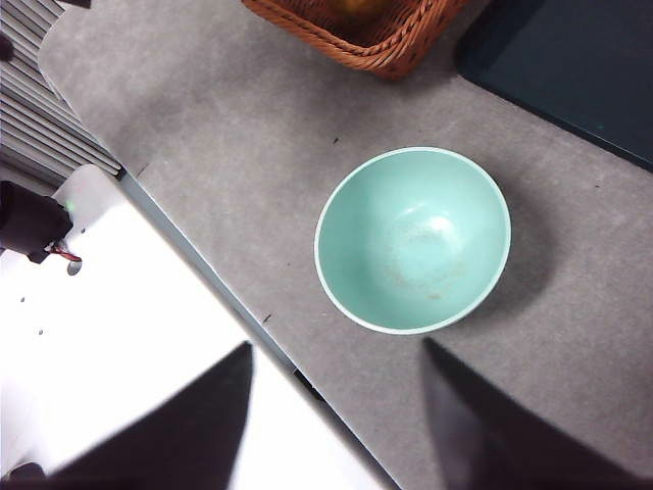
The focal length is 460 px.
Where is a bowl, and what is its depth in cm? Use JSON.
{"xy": [413, 230], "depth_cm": 33.3}
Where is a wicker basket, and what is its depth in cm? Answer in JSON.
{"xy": [389, 46], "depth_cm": 32.0}
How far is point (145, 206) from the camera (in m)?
0.453
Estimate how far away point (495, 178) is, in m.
0.326
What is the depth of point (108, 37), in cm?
56.1
